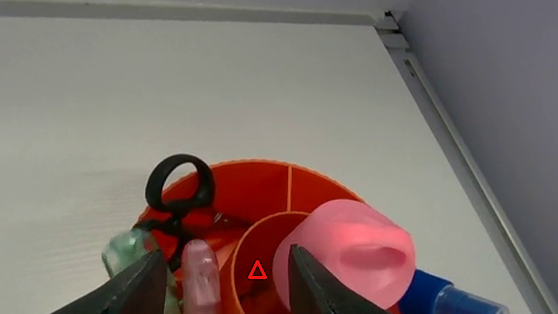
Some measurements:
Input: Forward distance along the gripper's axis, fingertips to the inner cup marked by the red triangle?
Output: 2.2 centimeters.
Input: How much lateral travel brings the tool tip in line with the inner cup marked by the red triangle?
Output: 1.2 centimeters right.
